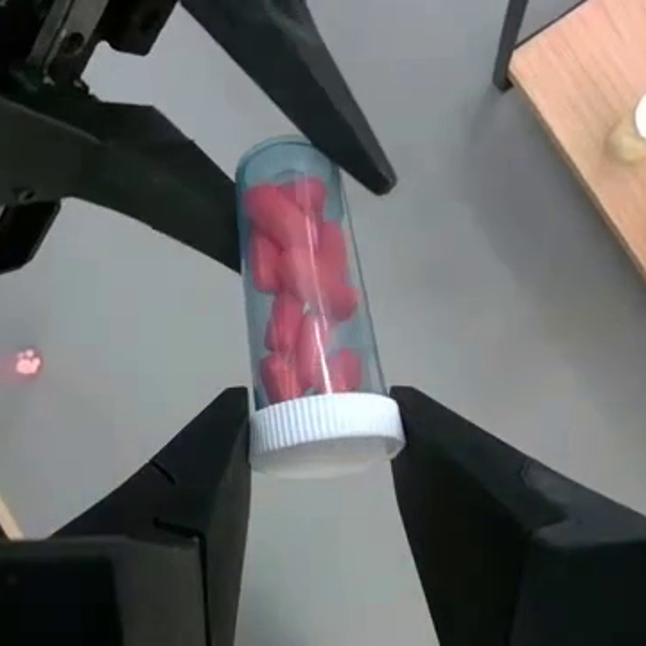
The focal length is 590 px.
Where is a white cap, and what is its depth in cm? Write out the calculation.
Position in the image: (323, 427)
Opposite edges: (252, 442), (402, 427)
Size in the image = √((402 - 252)² + (442 - 427)²) = 151 px
Physical size ≈ 2.3 cm
Distance = focal length · physical size / size in the image = 590 · 2.3 / 151 = 9.0 cm
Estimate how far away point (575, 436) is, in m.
0.370
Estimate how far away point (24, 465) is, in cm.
49.4
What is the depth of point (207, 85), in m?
0.426
